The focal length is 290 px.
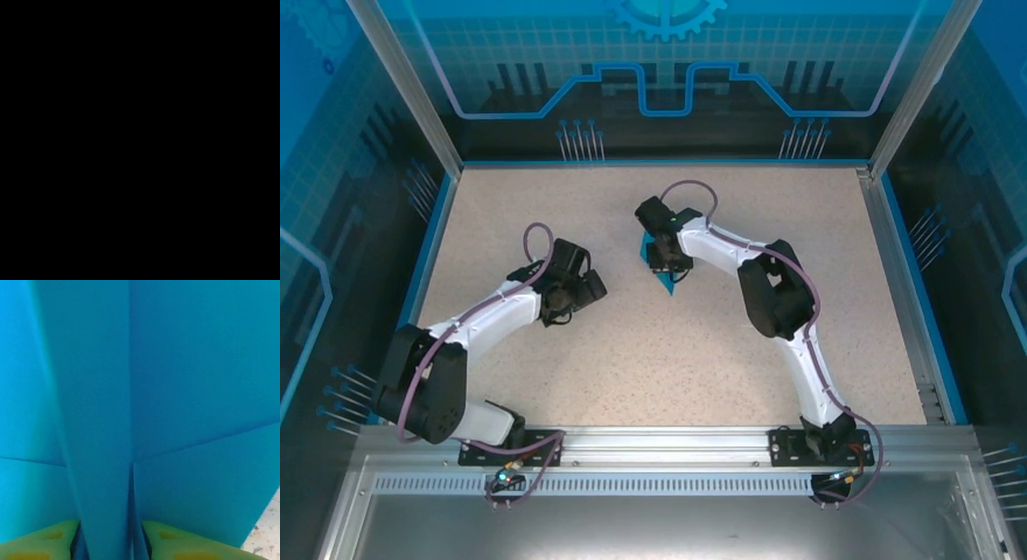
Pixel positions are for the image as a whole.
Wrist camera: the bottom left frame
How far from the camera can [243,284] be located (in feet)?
0.278

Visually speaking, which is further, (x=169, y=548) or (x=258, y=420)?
(x=258, y=420)

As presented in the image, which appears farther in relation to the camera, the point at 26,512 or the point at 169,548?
the point at 26,512

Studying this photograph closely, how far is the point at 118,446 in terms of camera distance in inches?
3.43

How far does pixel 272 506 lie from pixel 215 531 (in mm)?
20

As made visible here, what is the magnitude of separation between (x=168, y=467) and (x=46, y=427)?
4.0cm

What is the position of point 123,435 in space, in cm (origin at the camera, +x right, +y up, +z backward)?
(-0.5, -0.5, -8.8)

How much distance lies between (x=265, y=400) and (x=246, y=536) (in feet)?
0.145

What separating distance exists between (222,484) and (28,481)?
62 mm

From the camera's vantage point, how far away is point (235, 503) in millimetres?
95

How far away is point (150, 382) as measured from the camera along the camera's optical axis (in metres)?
0.088

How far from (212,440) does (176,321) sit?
0.037 m

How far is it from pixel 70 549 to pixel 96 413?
0.118 ft

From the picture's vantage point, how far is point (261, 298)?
0.282 ft

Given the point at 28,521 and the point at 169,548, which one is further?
the point at 28,521

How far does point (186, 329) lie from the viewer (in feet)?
0.283

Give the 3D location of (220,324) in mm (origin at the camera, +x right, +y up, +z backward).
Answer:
(23, 27, -87)

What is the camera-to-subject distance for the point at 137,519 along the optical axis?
91 millimetres

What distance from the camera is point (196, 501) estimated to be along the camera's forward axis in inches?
3.67

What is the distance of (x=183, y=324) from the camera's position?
86 mm

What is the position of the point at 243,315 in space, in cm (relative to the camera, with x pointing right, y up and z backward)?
(2.9, 2.9, -8.6)
